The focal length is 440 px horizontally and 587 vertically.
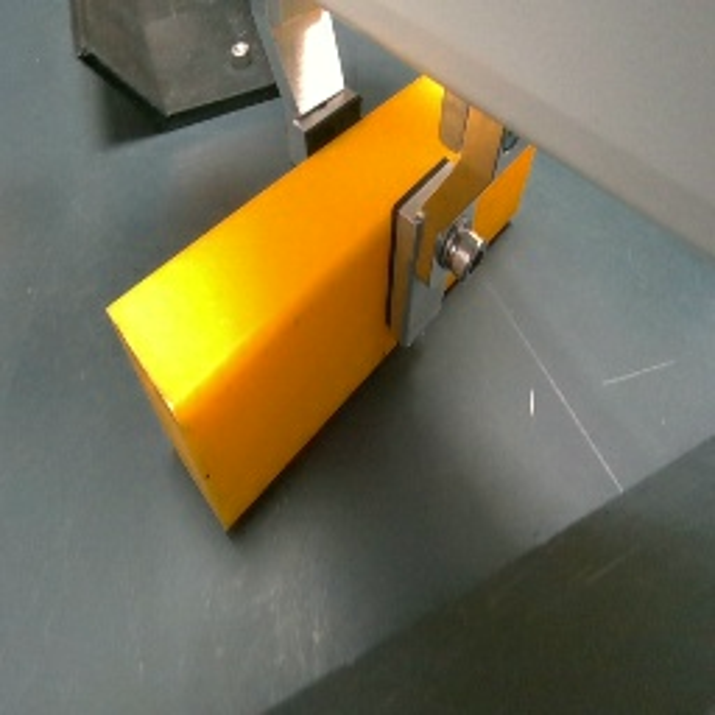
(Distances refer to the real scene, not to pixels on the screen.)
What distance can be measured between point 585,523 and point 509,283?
0.078 metres

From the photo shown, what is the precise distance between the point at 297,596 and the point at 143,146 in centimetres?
18.3

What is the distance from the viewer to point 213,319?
110 mm

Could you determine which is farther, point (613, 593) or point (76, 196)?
point (76, 196)

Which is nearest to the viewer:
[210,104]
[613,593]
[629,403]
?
[613,593]

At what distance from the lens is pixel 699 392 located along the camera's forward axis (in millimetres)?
150

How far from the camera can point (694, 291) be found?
0.172m

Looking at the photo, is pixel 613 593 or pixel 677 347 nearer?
pixel 613 593

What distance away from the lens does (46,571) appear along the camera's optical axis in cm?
12.3

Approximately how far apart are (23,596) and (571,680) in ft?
0.453

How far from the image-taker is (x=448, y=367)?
0.155 metres

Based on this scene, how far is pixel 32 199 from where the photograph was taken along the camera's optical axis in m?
0.198

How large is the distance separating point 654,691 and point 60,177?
0.255 metres

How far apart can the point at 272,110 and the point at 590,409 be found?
7.30 inches

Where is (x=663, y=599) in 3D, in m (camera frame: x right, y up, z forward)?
(0.065, -0.038, 0.090)

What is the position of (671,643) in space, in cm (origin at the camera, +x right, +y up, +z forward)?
(6.0, -4.0, 8.1)

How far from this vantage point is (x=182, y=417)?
0.100 meters

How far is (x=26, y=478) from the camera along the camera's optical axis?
0.136m

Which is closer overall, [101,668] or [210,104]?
[101,668]

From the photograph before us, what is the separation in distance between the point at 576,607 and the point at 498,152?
84 mm

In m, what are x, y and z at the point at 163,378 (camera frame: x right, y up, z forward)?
(-0.044, -0.004, 0.102)

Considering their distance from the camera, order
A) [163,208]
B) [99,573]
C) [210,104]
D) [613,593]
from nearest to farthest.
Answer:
[613,593]
[99,573]
[163,208]
[210,104]

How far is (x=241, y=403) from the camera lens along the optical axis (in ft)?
0.372
